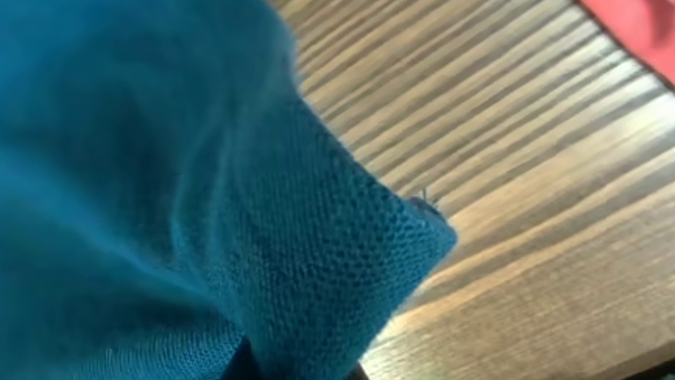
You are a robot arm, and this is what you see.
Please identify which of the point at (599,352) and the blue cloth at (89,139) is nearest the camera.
The blue cloth at (89,139), it seems.
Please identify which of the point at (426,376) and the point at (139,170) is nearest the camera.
The point at (139,170), it seems.
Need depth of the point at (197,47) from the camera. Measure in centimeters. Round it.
The point at (197,47) sits about 17 cm away.
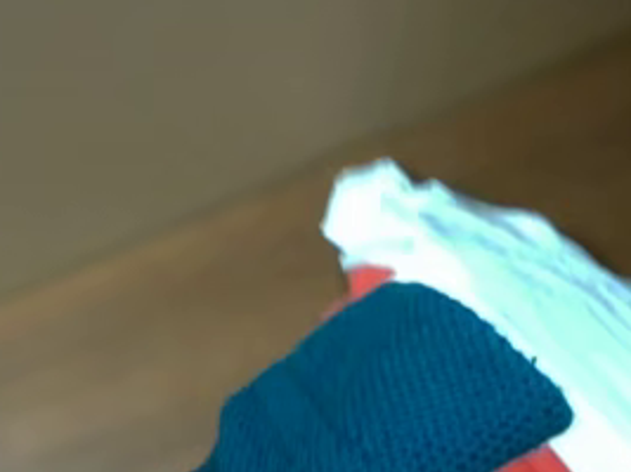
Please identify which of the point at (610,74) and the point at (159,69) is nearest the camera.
The point at (159,69), it seems.
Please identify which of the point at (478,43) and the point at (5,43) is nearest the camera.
The point at (5,43), it seems.
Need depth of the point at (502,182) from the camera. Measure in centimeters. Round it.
The point at (502,182) sits about 67 cm away.
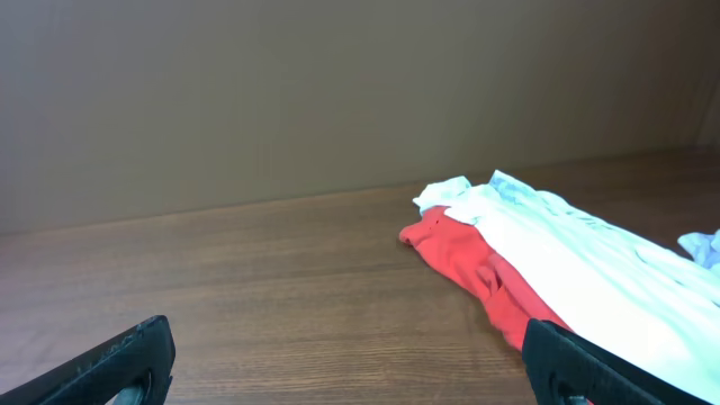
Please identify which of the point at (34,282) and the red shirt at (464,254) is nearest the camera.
The red shirt at (464,254), it seems.
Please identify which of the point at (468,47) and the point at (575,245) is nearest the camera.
The point at (575,245), it seems.
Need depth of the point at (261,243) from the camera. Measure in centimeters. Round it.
The point at (261,243) sits about 52 cm away.
